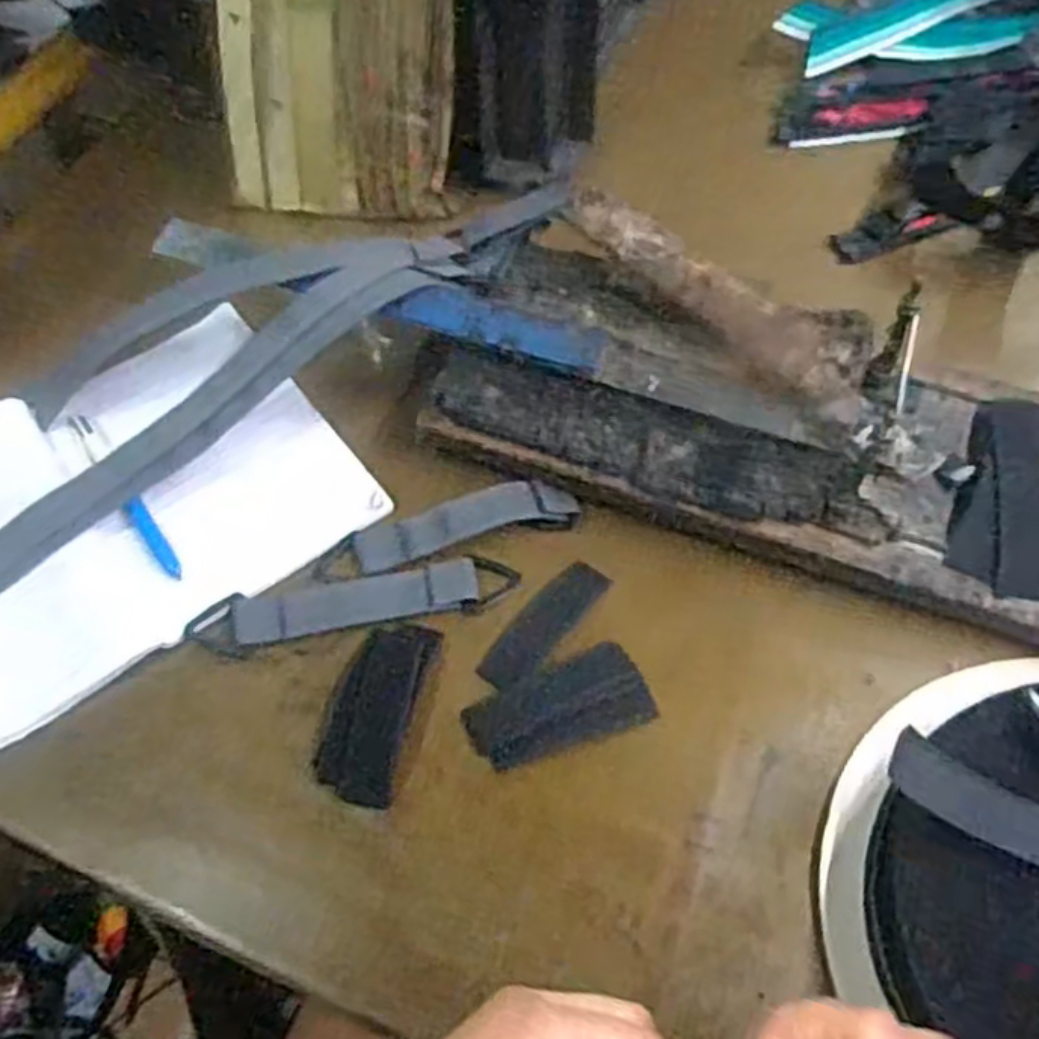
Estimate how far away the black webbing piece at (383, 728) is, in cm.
47.7
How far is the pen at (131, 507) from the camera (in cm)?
55.9
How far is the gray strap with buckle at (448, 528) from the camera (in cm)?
52.1
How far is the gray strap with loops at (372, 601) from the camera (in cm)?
50.4
